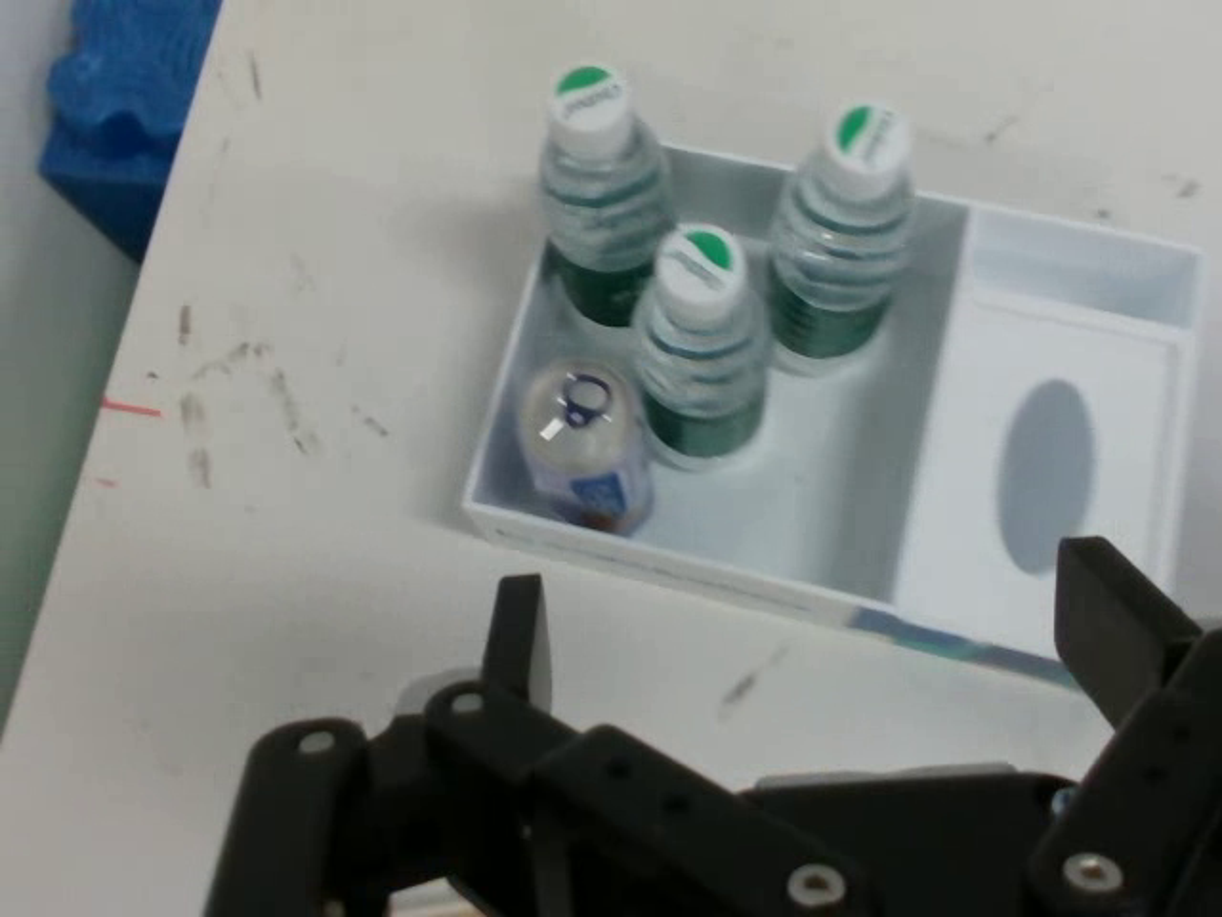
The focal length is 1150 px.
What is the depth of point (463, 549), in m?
0.59
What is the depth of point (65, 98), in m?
0.73
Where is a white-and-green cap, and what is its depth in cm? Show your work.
Location: (592, 115)
Edge pixels: (590, 63), (590, 157)
Apparent size = 157 − 63 = 94 px
Real size ≈ 3.4 cm
Distance = focal length × real size ÷ apparent size = 1150 × 3.4 ÷ 94 = 41.6 cm
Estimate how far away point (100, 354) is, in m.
0.82
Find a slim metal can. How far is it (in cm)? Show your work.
Location: (579, 415)
Edge pixels: (525, 457), (644, 438)
Apparent size = √((644 − 525)² + (457 − 438)²) = 121 px
Real size ≈ 4.9 cm
Distance = focal length × real size ÷ apparent size = 1150 × 4.9 ÷ 121 = 46.6 cm
